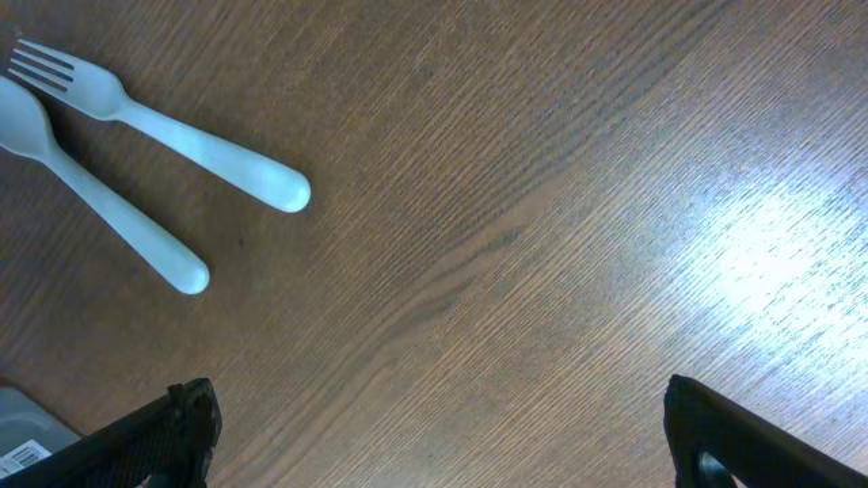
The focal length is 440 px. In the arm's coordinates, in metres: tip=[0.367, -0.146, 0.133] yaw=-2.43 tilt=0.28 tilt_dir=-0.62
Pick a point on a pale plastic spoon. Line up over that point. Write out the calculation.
Pale plastic spoon: pixel (29, 141)
Where the gripper would land: (449, 267)
Error right in the image ≈ -0.221 m
Error up in the image ≈ 0.065 m
Image right, in the arm's axes = (cos(yaw), sin(yaw)) = (cos(-2.43), sin(-2.43)) = (-0.757, -0.653)
Image up, in the arm's axes = (-sin(yaw), cos(yaw)) = (0.653, -0.757)
Move = error right × image right + error up × image up = -0.221 × (-0.757, -0.653) + 0.065 × (0.653, -0.757) = (0.210, 0.095) m
New position = tip + move = (0.367, -0.146) + (0.210, 0.095) = (0.577, -0.051) m
Length of the move = √(0.210² + 0.095²) = 0.230 m
Already lined up (within 0.02 m)? 0.230 ≥ 0.02, so no
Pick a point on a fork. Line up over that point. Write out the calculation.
Fork: pixel (88, 88)
Where the gripper would land: (449, 267)
Error right in the image ≈ -0.185 m
Error up in the image ≈ 0.092 m
Image right, in the arm's axes = (cos(yaw), sin(yaw)) = (cos(-2.43), sin(-2.43)) = (-0.757, -0.653)
Image up, in the arm's axes = (-sin(yaw), cos(yaw)) = (0.653, -0.757)
Move = error right × image right + error up × image up = -0.185 × (-0.757, -0.653) + 0.092 × (0.653, -0.757) = (0.200, 0.051) m
New position = tip + move = (0.367, -0.146) + (0.200, 0.051) = (0.567, -0.095) m
Length of the move = √(0.200² + 0.051²) = 0.206 m
Already lined up (within 0.02 m)? 0.206 ≥ 0.02, so no
